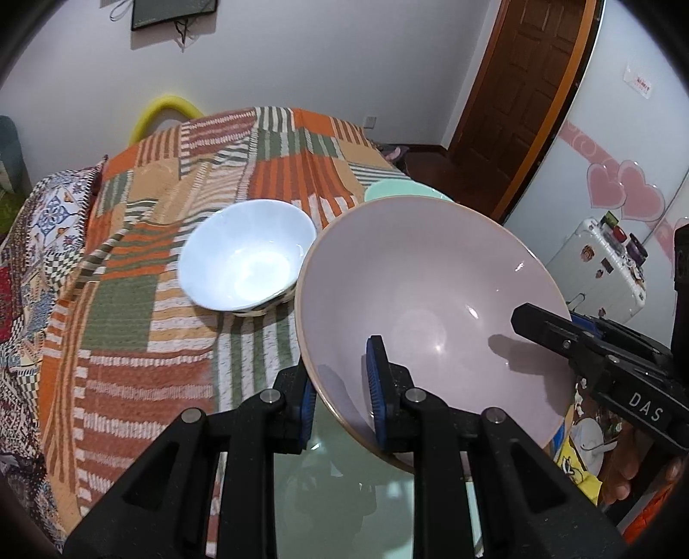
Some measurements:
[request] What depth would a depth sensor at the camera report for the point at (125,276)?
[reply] approx. 9.9 inches
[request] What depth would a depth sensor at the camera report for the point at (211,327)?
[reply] approx. 9.3 inches
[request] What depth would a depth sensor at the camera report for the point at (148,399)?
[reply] approx. 7.0 inches
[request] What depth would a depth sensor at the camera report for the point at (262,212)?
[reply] approx. 11.1 inches
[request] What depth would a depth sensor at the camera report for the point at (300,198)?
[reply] approx. 14.1 inches
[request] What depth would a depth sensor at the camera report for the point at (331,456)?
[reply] approx. 6.8 inches
